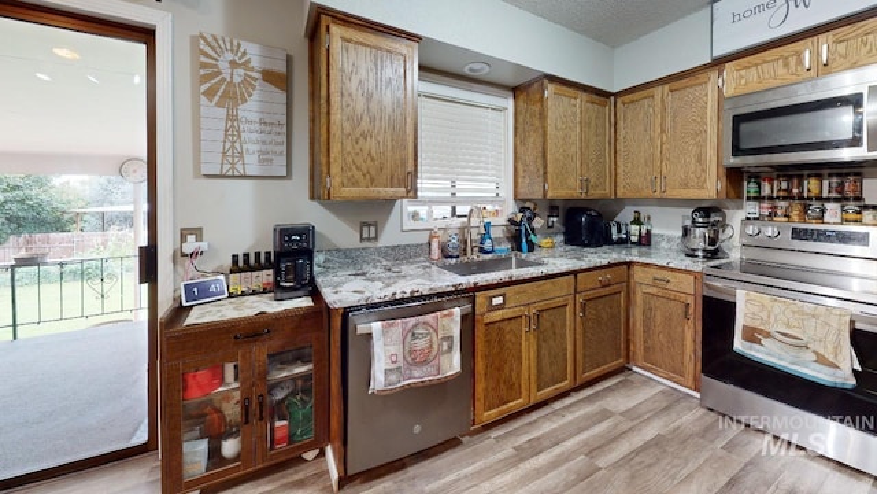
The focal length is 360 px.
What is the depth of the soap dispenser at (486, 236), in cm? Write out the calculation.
Edge pixels: (486, 220), (486, 253)
True span ≈ 25.0 cm
Apparent span = 253 - 220 = 33 px
Depth = focal length · true span / apparent span = 360 · 25.0 / 33 = 272.7 cm
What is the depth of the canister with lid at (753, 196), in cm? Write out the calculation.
Edge pixels: (753, 174), (752, 219)
True span ≈ 30.8 cm
Apparent span = √((753 - 752)² + (219 - 174)²) = 45 px
Depth = focal length · true span / apparent span = 360 · 30.8 / 45 = 246.4 cm
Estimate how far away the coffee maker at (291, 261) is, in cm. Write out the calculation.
Edge pixels: (293, 224), (293, 298)
True span ≈ 37.3 cm
Apparent span = 298 - 224 = 74 px
Depth = focal length · true span / apparent span = 360 · 37.3 / 74 = 181.5 cm
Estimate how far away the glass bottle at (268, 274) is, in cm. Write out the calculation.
Edge pixels: (268, 250), (267, 292)
True span ≈ 22.4 cm
Apparent span = √((268 - 267)² + (292 - 250)²) = 42 px
Depth = focal length · true span / apparent span = 360 · 22.4 / 42 = 192.0 cm
